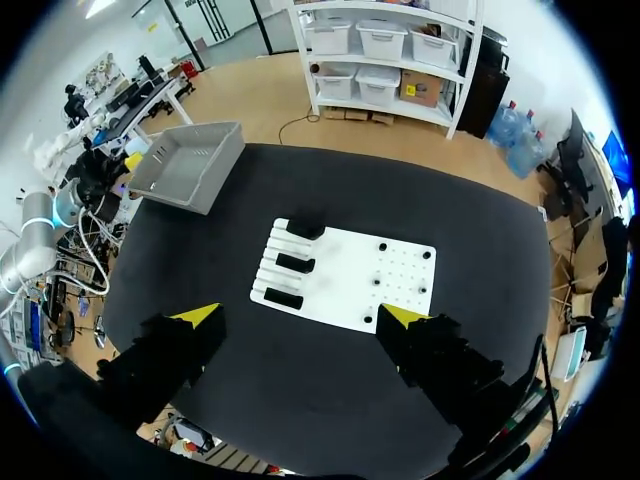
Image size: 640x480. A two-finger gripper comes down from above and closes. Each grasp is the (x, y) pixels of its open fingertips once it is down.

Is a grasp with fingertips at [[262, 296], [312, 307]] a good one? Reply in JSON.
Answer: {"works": true}

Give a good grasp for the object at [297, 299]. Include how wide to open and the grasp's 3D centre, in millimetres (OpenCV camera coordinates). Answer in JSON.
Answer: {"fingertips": [[283, 311], [290, 287]], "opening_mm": 41, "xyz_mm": [-33, 106, 326]}

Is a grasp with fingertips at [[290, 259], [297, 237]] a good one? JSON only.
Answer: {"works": false, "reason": "finger_hits_object"}

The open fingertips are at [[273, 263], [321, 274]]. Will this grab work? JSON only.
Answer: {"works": true}

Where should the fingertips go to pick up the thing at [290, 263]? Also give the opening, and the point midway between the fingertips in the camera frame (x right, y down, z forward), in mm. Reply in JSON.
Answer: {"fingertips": [[293, 277], [301, 254]], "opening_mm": 41, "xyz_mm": [-16, 53, 344]}

